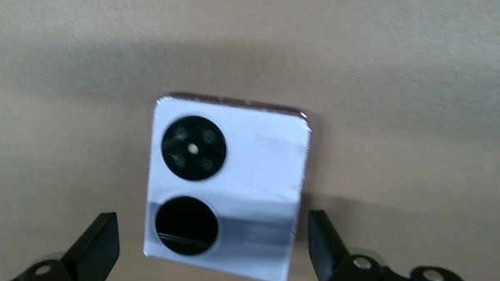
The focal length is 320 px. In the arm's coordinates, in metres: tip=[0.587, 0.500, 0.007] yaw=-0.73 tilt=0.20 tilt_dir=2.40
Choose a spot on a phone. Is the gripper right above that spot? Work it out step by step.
Phone: at (229, 186)
Going straight down, the gripper lands at: (213, 217)
Offset right in the picture ≈ 0.010 m
Offset up in the picture ≈ 0.020 m
Picture right, in the arm's axes = (cos(yaw), sin(yaw)) = (cos(-0.73), sin(-0.73)) = (0.745, -0.667)
Picture up, in the arm's axes = (-sin(yaw), cos(yaw)) = (0.667, 0.745)
Move = offset right · picture right + offset up · picture up = 0.010 · (0.745, -0.667) + 0.020 · (0.667, 0.745) = (0.021, 0.008) m
Goal = tip + move = (0.587, 0.500) + (0.021, 0.008) = (0.608, 0.508) m
Length of the move = √(0.021² + 0.008²) = 0.022 m
Lined up (within 0.02 m)? 0.022 ≥ 0.02, so no
